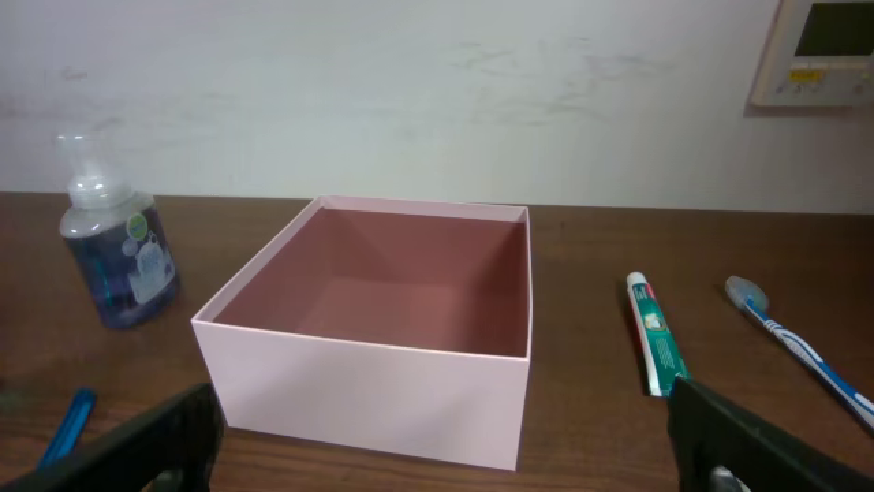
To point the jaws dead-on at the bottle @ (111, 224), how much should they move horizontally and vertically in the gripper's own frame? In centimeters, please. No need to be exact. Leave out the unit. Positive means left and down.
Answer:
(26, 6)
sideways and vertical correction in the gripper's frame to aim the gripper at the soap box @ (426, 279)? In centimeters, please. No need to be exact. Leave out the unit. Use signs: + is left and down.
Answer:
(1, 14)
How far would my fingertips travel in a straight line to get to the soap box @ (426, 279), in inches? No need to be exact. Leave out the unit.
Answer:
14
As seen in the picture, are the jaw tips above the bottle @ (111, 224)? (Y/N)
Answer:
N
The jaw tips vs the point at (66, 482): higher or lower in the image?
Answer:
higher
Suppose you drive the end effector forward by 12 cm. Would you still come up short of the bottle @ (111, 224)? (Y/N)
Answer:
Y
